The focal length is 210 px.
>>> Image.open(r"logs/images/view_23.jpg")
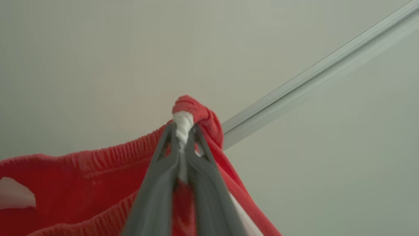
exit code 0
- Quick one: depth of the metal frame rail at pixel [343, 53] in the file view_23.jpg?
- 55 cm.
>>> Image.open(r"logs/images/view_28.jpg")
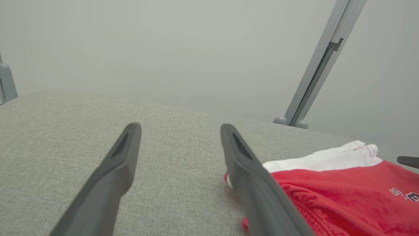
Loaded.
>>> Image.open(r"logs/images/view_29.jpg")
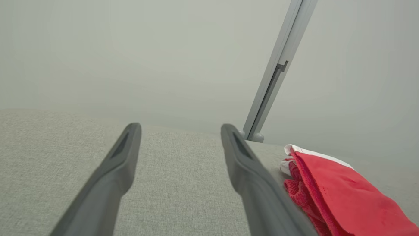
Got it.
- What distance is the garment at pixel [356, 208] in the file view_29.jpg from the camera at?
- 27 cm.
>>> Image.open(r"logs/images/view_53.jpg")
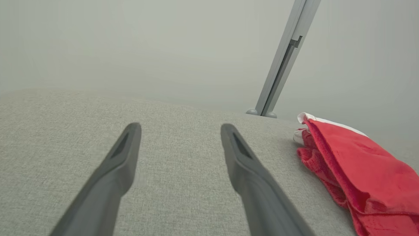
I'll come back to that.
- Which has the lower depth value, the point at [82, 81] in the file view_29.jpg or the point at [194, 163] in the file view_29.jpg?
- The point at [194, 163] in the file view_29.jpg.
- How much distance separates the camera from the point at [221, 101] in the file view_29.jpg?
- 73 cm.
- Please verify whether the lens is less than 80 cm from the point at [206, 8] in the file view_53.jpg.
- Yes.
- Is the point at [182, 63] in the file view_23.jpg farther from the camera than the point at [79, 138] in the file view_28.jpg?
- Yes.
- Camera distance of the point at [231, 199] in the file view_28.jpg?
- 23 cm.
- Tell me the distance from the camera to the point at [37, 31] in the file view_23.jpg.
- 37 cm.
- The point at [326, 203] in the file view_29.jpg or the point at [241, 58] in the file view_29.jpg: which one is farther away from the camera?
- The point at [241, 58] in the file view_29.jpg.
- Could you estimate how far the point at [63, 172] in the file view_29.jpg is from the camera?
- 26 cm.
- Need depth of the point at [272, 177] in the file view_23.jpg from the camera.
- 63 cm.
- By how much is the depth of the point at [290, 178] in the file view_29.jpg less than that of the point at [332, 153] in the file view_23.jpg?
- 28 cm.
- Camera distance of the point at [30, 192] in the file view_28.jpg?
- 19 cm.
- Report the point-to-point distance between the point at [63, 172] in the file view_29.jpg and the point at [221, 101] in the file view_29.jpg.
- 54 cm.
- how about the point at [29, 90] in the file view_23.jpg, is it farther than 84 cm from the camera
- No.
